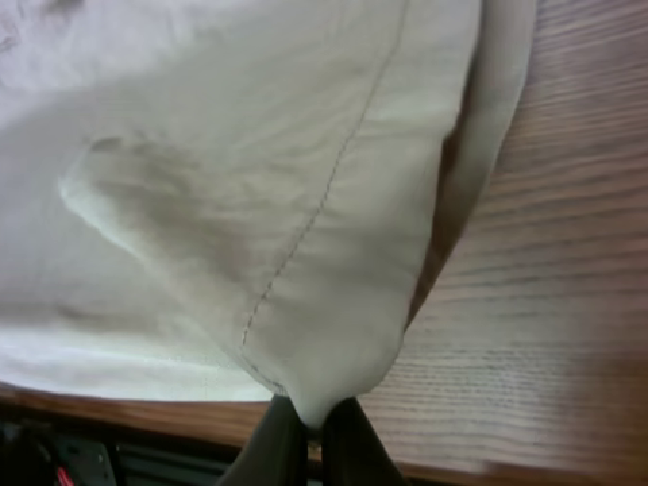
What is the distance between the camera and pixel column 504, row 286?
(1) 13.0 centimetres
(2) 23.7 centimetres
(2)
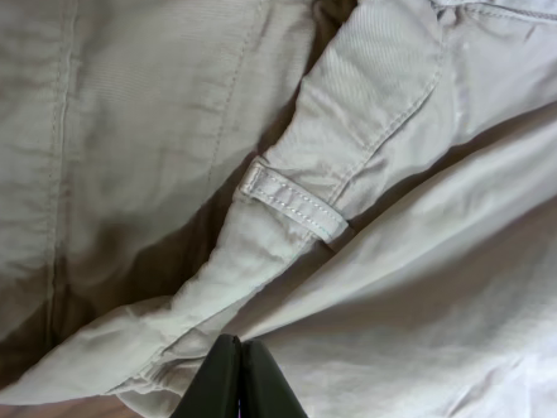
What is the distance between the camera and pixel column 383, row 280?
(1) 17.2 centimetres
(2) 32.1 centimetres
(1)
